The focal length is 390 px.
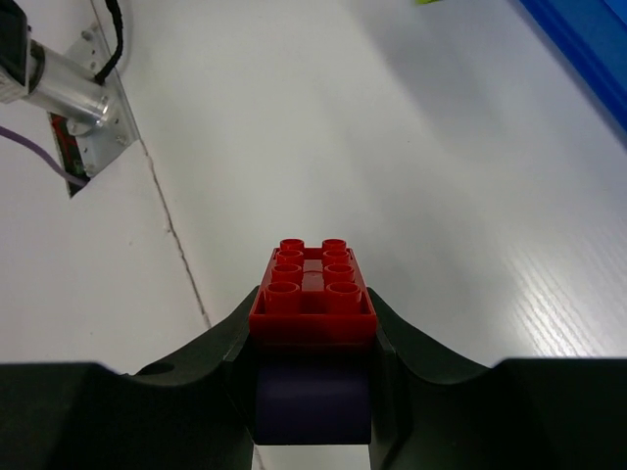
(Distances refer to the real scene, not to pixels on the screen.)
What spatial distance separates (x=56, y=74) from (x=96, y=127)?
0.07 meters

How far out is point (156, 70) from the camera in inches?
18.06

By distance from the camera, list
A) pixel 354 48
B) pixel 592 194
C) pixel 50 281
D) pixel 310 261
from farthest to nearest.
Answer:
pixel 50 281, pixel 354 48, pixel 592 194, pixel 310 261

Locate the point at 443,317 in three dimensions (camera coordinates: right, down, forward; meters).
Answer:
(0.092, 0.059, 0.289)

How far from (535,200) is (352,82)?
0.604 ft

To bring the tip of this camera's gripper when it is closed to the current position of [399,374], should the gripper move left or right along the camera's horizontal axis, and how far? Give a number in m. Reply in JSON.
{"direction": "right", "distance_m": 0.017}

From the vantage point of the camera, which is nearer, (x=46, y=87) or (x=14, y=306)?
(x=46, y=87)

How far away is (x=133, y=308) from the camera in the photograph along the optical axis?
418mm

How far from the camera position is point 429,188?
12.03 inches

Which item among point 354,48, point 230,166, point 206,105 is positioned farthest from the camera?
point 206,105

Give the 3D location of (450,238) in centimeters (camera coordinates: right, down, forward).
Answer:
(9.9, -0.1, 29.4)

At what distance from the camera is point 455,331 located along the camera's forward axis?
11.19 inches

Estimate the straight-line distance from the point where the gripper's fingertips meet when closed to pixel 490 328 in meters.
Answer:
0.18

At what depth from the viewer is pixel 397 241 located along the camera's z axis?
12.24 inches

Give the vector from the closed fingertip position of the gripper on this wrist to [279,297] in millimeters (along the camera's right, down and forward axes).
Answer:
(-8, -7, -48)

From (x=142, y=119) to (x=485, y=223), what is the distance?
1.310 feet

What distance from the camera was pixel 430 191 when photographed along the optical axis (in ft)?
1.00

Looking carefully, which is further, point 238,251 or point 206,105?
point 206,105

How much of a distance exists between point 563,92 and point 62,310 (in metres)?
0.56

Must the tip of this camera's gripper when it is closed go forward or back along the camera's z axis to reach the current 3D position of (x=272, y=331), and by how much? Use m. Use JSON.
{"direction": "back", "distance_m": 0.051}

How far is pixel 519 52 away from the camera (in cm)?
29.1

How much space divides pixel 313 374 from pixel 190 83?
41.8 centimetres

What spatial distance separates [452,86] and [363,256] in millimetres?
154

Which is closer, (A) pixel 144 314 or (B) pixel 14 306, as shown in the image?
(A) pixel 144 314

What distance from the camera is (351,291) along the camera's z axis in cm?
11.0

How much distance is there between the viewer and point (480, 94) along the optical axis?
299 mm

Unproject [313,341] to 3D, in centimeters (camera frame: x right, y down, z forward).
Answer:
(-0.2, 2.6, 9.9)
